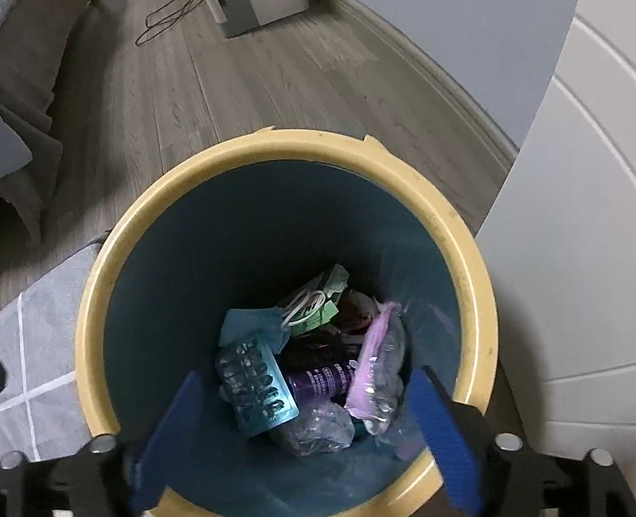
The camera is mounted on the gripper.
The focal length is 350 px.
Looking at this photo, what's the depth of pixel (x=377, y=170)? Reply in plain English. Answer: Relative to the camera, pixel (x=377, y=170) sits at a depth of 20.3 centimeters.
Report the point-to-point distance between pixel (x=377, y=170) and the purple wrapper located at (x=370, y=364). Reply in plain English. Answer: The direct distance between pixel (x=377, y=170) and the purple wrapper located at (x=370, y=364) works out to 18.4 centimeters.
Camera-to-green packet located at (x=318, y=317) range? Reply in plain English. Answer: The green packet located at (x=318, y=317) is at a depth of 32.3 centimeters.
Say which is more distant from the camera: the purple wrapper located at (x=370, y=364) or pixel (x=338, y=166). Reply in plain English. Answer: As for the purple wrapper located at (x=370, y=364) and pixel (x=338, y=166), the farther away is the purple wrapper located at (x=370, y=364).
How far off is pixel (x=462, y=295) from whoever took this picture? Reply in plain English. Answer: The depth of pixel (x=462, y=295) is 17.2 centimeters.
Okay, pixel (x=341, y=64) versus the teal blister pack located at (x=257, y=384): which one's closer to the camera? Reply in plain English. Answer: Checking pixel (x=341, y=64) against the teal blister pack located at (x=257, y=384), the one with less depth is the teal blister pack located at (x=257, y=384).
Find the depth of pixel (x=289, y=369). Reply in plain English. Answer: The distance from the camera to pixel (x=289, y=369) is 32.8 centimeters.
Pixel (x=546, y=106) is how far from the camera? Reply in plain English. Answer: From the viewpoint of this photo, pixel (x=546, y=106) is 16.5 centimeters away.
